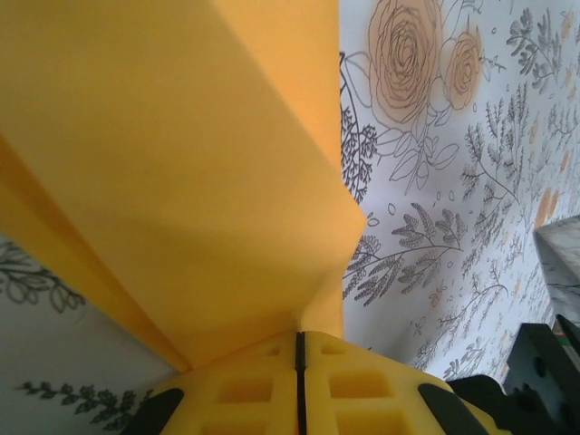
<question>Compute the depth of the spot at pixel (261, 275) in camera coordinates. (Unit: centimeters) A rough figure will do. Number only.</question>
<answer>8</answer>
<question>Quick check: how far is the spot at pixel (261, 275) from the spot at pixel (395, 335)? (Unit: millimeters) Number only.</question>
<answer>87</answer>
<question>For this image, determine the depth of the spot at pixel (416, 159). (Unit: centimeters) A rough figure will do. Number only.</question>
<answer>12</answer>
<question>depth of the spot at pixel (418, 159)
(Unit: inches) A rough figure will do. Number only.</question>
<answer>5</answer>
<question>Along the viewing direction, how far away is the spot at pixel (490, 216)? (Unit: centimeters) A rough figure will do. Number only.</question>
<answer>19</answer>
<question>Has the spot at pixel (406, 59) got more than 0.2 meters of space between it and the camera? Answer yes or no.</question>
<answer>no</answer>
